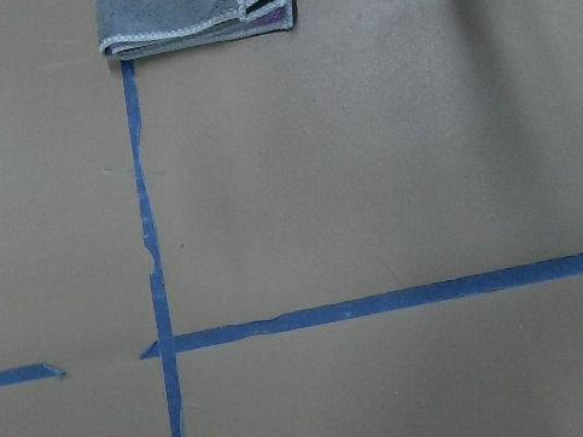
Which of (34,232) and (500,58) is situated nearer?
(500,58)

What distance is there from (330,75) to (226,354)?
176 mm

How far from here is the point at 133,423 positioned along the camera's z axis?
0.340 metres

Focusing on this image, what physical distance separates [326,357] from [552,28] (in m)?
0.217

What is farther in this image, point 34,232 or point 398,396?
point 34,232

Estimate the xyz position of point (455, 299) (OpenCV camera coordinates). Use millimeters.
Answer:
(86, 43, 297)

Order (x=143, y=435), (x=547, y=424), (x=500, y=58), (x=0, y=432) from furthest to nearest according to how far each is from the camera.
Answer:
(x=0, y=432), (x=143, y=435), (x=500, y=58), (x=547, y=424)

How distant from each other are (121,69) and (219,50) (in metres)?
0.072

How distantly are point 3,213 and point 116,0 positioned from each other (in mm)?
166

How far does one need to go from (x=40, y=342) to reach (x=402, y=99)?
0.276 meters

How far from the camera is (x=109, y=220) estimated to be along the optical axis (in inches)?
14.24

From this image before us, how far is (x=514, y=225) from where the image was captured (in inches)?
11.52

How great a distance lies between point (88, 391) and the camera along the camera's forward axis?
35.1cm

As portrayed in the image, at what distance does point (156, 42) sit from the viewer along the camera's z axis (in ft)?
1.164

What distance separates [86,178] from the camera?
37.0 centimetres

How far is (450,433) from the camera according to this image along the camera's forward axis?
0.290 metres

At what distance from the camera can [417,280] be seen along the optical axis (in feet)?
0.995

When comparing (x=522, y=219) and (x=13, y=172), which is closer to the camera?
(x=522, y=219)

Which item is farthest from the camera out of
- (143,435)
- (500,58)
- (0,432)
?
(0,432)

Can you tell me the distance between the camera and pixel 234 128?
0.344m

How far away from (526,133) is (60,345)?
309 millimetres

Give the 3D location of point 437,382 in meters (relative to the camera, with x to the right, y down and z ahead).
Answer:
(0.076, 0.085, 0.295)

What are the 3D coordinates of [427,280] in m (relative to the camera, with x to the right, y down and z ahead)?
(0.073, 0.033, 0.302)
